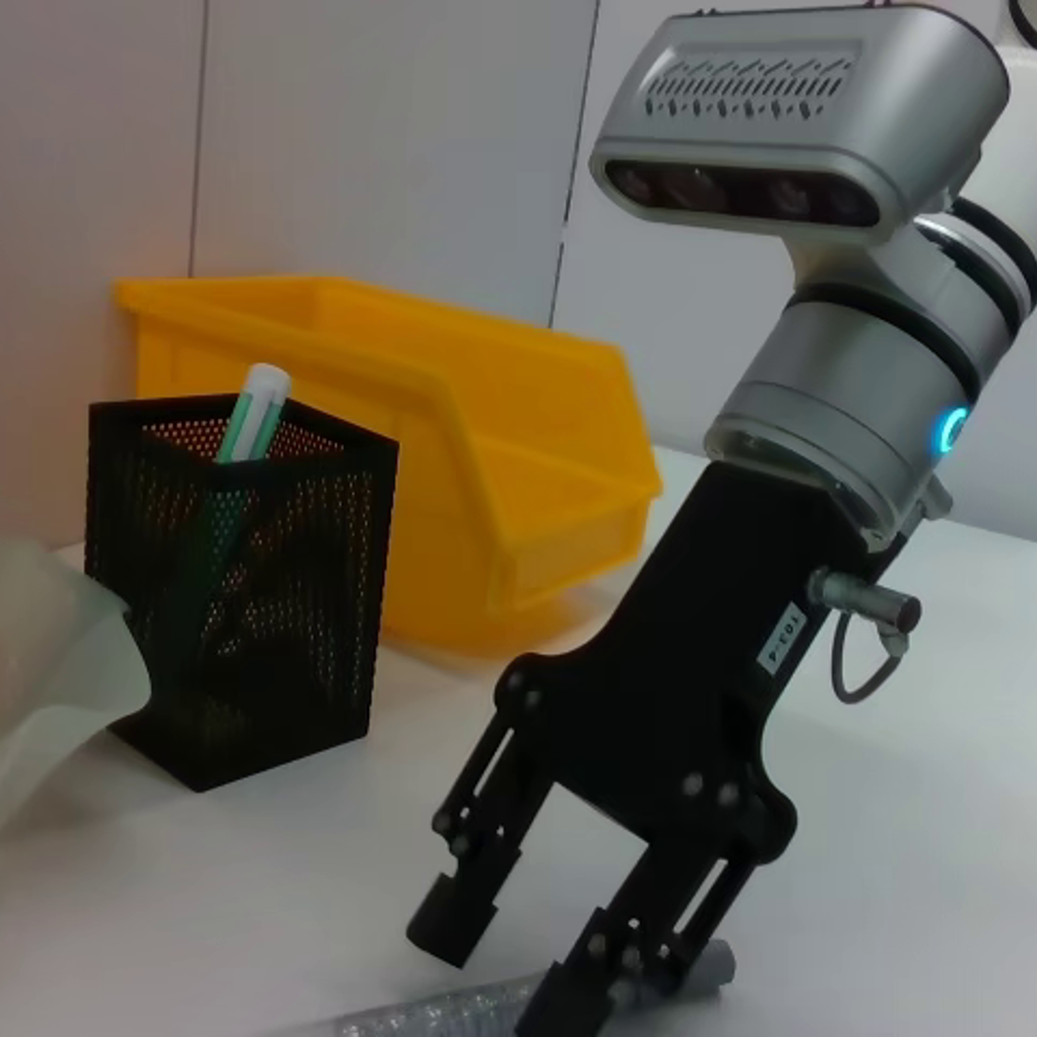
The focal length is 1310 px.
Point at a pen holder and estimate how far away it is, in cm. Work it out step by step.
Pixel: (243, 586)
Edge pixels: (111, 590), (381, 600)
Apparent span = √((381 − 111)² + (600 − 590)²) = 270 px
Actual span ≈ 8.7 cm
Distance from the camera = focal length × actual span / apparent span = 1310 × 8.7 / 270 = 42.2 cm
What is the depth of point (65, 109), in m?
0.537
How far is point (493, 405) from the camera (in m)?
0.647
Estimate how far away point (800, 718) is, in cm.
54.3
